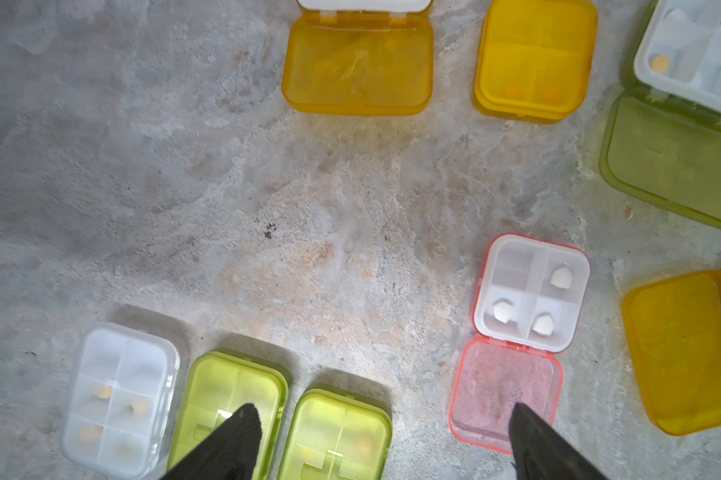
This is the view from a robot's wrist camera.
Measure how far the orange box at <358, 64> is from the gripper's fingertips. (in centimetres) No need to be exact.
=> 21 centimetres.
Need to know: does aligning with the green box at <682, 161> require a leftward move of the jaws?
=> No.
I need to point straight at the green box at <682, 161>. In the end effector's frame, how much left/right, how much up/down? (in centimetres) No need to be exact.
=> Right 21 centimetres and up 6 centimetres.
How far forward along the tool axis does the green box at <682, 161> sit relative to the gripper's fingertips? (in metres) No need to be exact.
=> 0.14 metres.
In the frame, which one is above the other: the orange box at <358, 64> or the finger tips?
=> The orange box at <358, 64>.
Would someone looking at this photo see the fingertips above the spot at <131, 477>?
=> Yes.
